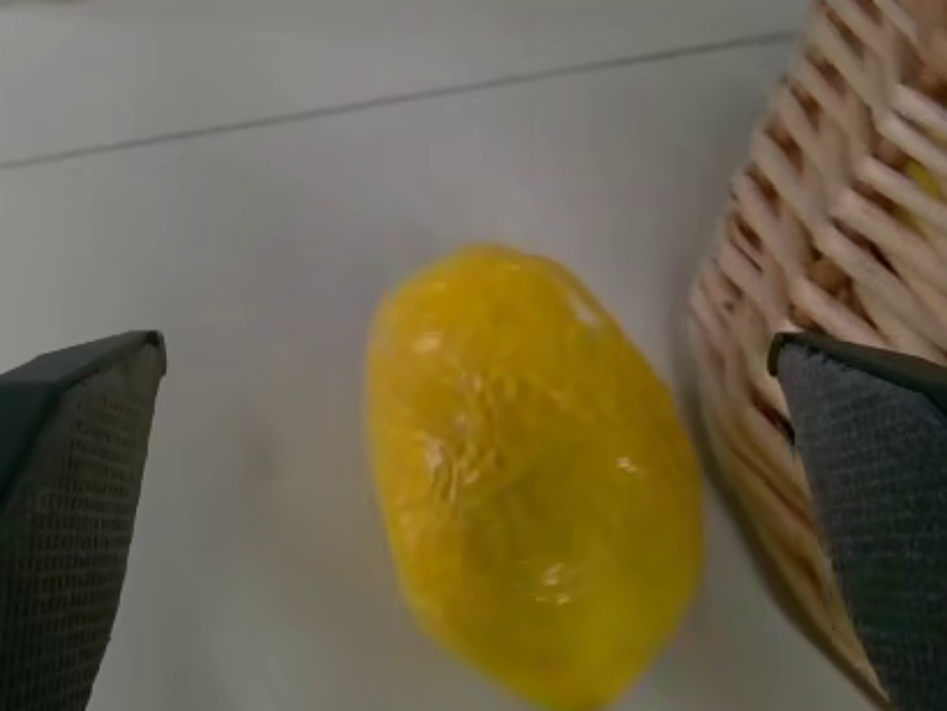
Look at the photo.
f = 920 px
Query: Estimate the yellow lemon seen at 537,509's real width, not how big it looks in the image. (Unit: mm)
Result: roughly 47mm
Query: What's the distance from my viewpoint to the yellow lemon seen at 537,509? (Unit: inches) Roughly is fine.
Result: roughly 5in
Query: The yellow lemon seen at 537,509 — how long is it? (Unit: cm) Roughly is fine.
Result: roughly 7cm
